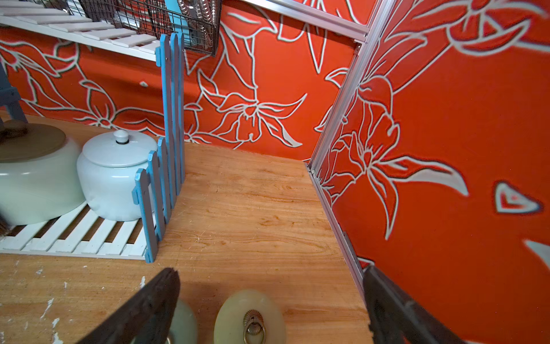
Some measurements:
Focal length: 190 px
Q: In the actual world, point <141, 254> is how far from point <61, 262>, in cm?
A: 10.9 cm
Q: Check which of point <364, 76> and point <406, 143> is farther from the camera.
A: point <364, 76>
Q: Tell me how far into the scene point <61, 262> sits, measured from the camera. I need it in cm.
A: 28.8 cm
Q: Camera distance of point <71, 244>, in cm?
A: 29.4 cm
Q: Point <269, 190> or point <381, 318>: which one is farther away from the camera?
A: point <269, 190>
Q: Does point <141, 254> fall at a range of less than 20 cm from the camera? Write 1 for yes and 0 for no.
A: 0
